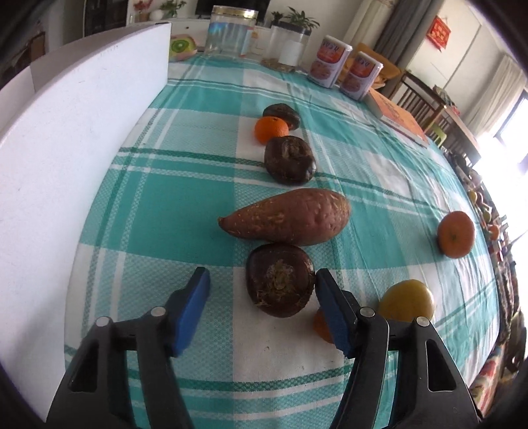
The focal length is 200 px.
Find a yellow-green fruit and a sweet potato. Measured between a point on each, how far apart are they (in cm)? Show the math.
Yellow-green fruit: at (408, 300), depth ≈ 10.9 cm
Sweet potato: at (309, 216), depth ≈ 12.5 cm
Gap in the image plane ≈ 9.5 cm
Depth gap = 12.5 - 10.9 = 1.6 cm
Distance = √(gap in the image plane² + depth gap²) = √(9.5² + 1.6²) = 9.6 cm
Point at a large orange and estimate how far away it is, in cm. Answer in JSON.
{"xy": [268, 127], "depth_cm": 18.6}
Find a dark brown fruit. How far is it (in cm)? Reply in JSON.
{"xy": [279, 271], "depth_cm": 11.2}
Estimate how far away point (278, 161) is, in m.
0.165
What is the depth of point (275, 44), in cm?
30.9
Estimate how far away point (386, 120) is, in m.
0.358
